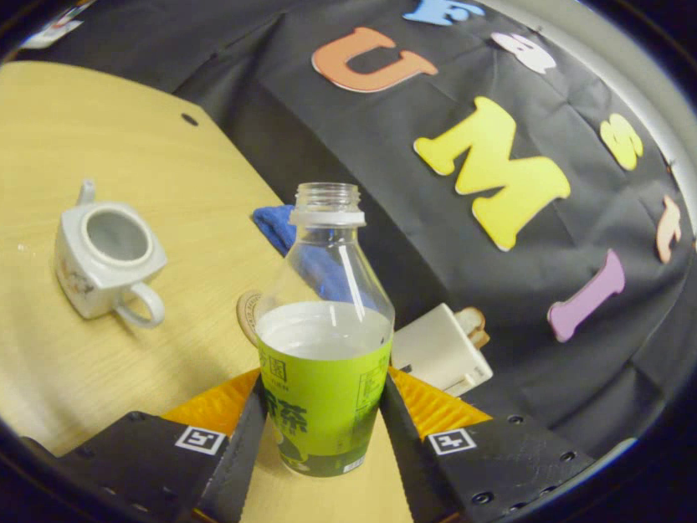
Q1. What's the depth to the teapot located at (106, 259)? I need it in inches.
A1. About 4.3 inches.

Q2. Camera distance of the bottle located at (325, 347)? I need it in inches.
A2. About 3.7 inches.

Q3. Pick the farther one: the point at (234, 187) or the white box located at (440, 348).
A3. The point at (234, 187).

Q4. Let me know the depth of the point at (321, 97). I need it in inches.
A4. About 24.4 inches.

